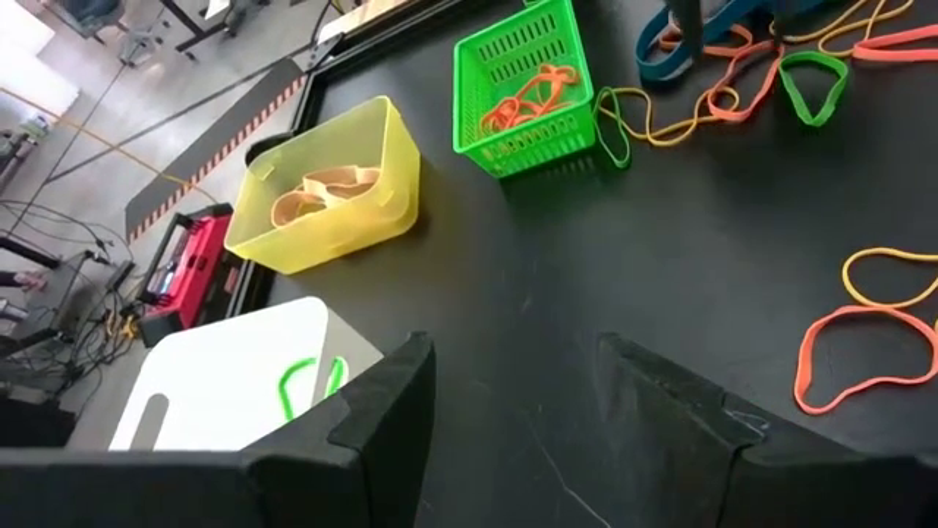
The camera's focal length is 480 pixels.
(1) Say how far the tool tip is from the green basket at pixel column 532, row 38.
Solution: 40.8 cm
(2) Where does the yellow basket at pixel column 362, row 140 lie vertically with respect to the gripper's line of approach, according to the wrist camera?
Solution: up: 1.3 cm
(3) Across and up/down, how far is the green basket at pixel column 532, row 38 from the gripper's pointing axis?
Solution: right: 4.4 cm and up: 10.6 cm
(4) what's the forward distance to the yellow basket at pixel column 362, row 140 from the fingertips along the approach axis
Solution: 40.2 cm
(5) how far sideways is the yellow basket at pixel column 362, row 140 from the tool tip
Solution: left: 12.4 cm
